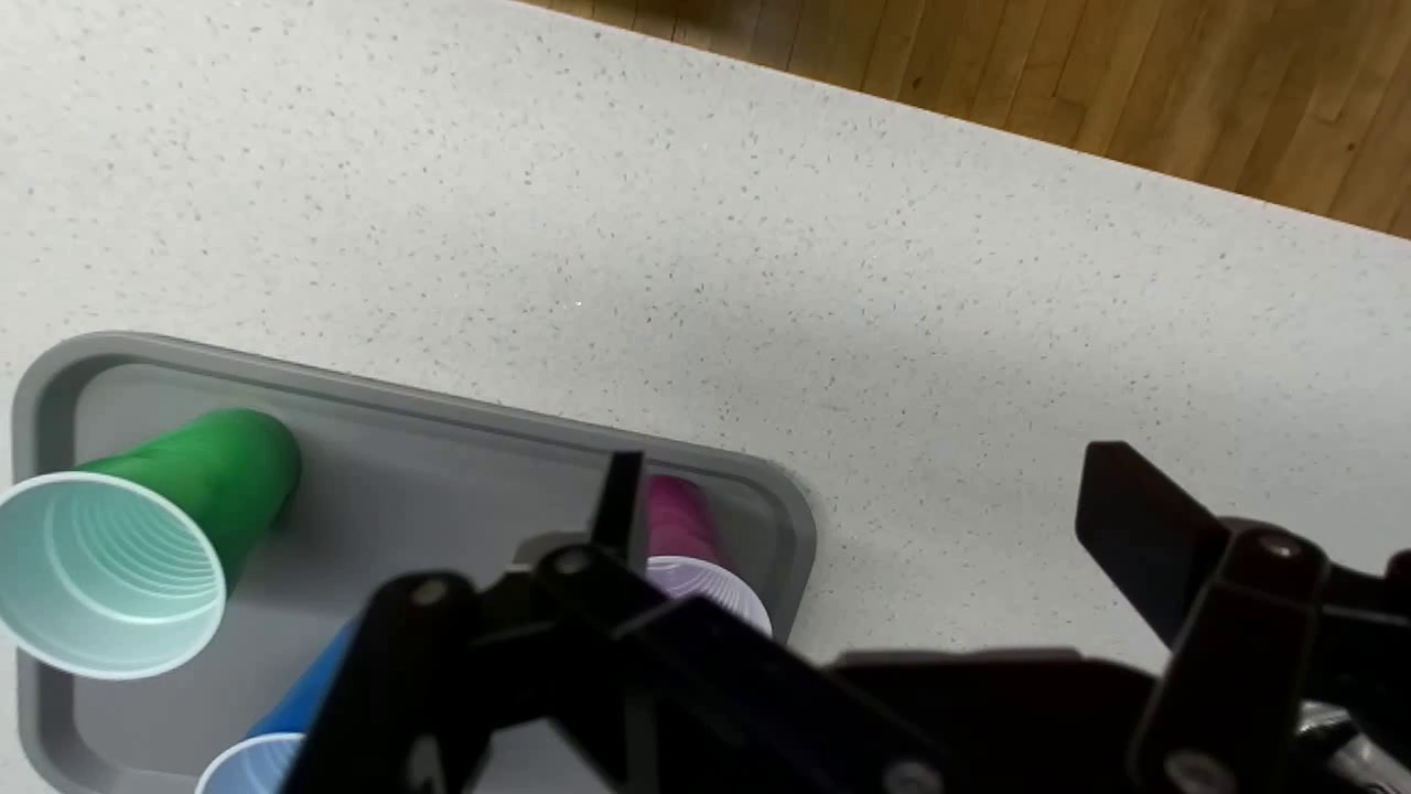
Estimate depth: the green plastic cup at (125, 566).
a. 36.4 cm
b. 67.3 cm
a
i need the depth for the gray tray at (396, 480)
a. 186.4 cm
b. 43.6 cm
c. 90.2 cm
b
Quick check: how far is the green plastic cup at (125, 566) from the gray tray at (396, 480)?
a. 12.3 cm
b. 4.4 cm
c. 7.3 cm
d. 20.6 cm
a
